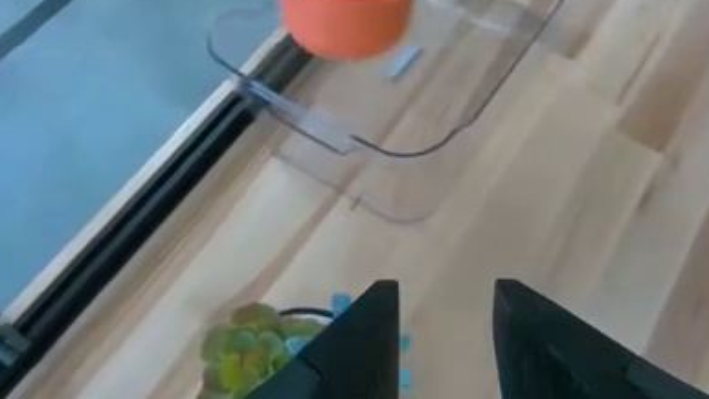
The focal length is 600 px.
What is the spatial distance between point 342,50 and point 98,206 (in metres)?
1.296

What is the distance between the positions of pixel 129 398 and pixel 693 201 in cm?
39.6

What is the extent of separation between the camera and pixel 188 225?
1.409 feet

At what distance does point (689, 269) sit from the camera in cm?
37.7

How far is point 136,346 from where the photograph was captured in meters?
0.392

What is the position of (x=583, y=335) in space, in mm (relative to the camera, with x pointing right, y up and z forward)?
(32, -19, 80)

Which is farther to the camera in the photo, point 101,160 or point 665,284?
point 101,160

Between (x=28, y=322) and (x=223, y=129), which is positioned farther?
(x=223, y=129)

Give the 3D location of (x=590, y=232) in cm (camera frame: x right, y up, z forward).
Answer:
(16.2, -2.3, 39.6)

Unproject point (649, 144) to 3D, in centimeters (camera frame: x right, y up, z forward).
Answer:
(21.8, 4.1, 42.4)

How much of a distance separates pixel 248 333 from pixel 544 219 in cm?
21.7

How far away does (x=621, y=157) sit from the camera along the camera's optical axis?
1.382ft

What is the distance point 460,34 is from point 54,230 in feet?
4.209

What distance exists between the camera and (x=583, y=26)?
0.484 meters

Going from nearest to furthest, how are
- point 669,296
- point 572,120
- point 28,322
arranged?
1. point 669,296
2. point 28,322
3. point 572,120

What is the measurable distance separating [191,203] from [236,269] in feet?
0.211

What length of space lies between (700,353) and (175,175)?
371 millimetres

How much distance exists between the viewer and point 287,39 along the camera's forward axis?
19.03 inches

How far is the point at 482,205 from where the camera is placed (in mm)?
415

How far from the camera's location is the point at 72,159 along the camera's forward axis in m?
1.569

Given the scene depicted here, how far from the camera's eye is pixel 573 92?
452 millimetres

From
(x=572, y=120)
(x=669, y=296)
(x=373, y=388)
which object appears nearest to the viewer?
(x=373, y=388)

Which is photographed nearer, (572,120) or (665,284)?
(665,284)
